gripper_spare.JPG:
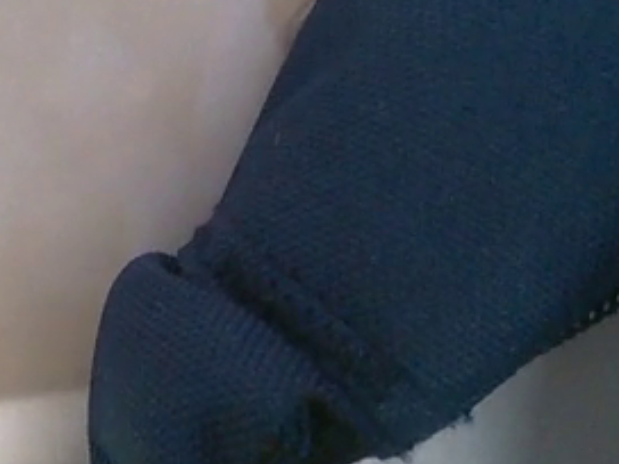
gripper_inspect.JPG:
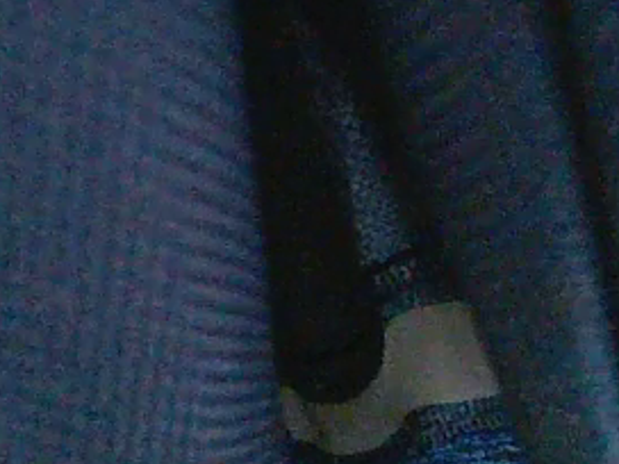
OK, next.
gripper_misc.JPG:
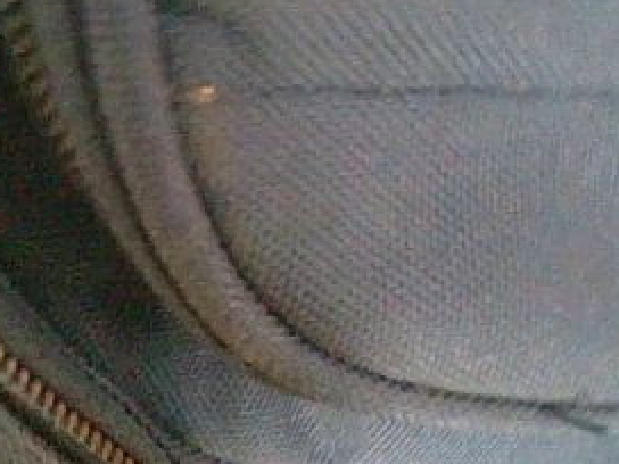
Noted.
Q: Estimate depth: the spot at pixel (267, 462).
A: 102 mm.
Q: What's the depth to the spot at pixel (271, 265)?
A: 87 mm.
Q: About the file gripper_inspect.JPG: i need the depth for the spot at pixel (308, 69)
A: 69 mm.
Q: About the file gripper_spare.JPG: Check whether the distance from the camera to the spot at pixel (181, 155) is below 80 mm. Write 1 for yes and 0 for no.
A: 0
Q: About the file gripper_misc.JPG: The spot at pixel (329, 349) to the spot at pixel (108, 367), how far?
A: 24 mm.
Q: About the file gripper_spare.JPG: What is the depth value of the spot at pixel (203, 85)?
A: 103 mm.
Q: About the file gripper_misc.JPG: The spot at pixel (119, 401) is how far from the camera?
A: 95 mm.
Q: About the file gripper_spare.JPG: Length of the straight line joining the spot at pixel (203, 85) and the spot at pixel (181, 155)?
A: 9 mm.
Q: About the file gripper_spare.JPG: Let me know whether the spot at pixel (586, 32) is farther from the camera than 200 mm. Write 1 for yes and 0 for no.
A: 0
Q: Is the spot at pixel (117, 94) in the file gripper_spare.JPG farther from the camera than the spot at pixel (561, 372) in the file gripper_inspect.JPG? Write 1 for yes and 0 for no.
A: 1
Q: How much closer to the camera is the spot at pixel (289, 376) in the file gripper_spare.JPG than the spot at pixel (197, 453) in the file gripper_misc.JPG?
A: 22 mm.
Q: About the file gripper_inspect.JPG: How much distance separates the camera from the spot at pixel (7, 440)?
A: 47 mm.
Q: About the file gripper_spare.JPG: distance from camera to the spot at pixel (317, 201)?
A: 88 mm.
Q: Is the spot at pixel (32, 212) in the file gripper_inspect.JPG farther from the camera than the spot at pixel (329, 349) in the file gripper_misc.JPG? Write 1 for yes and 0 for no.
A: 0
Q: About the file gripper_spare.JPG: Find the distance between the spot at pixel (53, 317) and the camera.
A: 103 mm.
